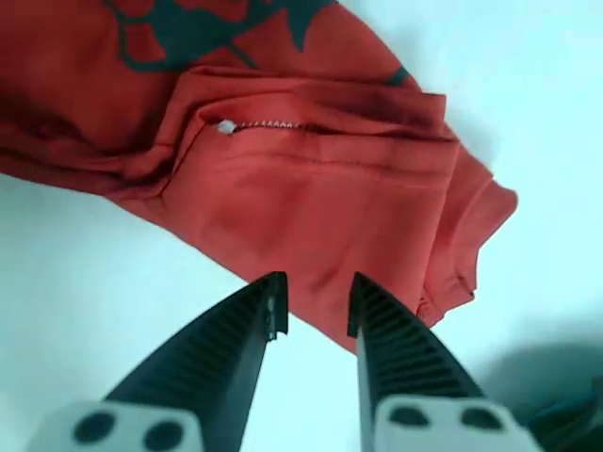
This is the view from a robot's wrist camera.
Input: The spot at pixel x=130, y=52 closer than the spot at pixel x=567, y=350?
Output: Yes.
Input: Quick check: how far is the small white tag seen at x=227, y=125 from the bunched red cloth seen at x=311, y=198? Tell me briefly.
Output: 4.4 cm
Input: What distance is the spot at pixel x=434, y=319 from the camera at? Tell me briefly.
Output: 20.2 cm, roughly.
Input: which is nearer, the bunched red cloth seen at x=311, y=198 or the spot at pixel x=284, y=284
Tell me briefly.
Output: The spot at pixel x=284, y=284 is closer.
